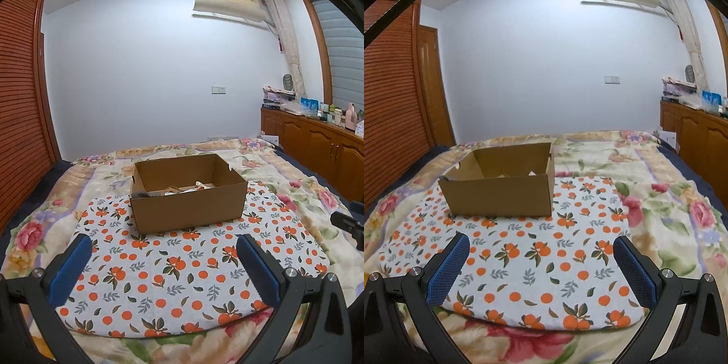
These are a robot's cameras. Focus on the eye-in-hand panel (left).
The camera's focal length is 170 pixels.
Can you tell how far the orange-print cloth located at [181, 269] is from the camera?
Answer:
35.4 centimeters.
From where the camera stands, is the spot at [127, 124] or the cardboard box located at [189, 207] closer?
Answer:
The cardboard box located at [189, 207].
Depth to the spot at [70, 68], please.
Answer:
130.3 centimeters.
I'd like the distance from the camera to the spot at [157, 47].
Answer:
144.5 centimeters.
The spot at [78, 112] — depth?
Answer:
157.9 centimeters.
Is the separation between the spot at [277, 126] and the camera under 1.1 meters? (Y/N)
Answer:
N.
